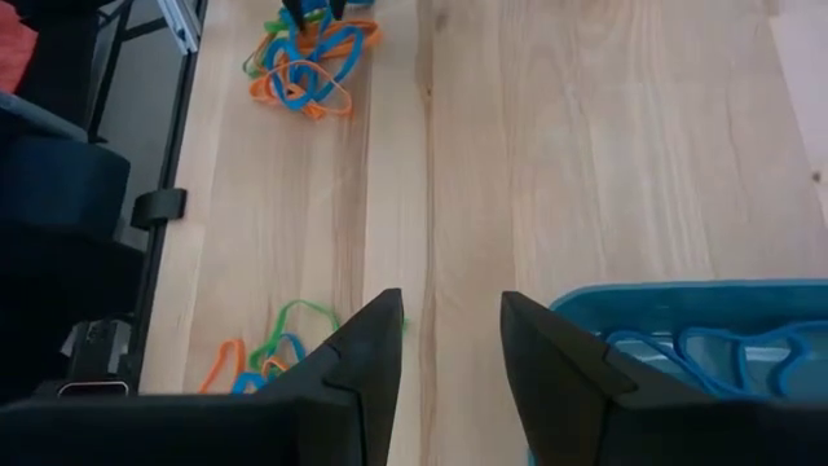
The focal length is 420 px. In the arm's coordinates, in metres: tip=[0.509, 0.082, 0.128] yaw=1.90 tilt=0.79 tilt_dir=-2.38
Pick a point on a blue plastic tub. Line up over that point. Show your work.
Blue plastic tub: at (748, 308)
Going straight down, the gripper lands at: (529, 345)
Error right in the picture ≈ 0.090 m
Error up in the picture ≈ 0.009 m
Picture right, in the arm's axes = (cos(yaw), sin(yaw)) = (cos(1.90), sin(1.90)) = (-0.323, 0.946)
Picture up, in the arm's axes = (-sin(yaw), cos(yaw)) = (-0.946, -0.323)
Move = error right · picture right + error up · picture up = 0.090 · (-0.323, 0.946) + 0.009 · (-0.946, -0.323) = (-0.038, 0.082) m
Target = tip + move = (0.509, 0.082) + (-0.038, 0.082) = (0.471, 0.164) m
Length of the move = √((-0.038)² + 0.082²) = 0.090 m
Lined up already (within 0.02 m)? 0.090 ≥ 0.02, so no
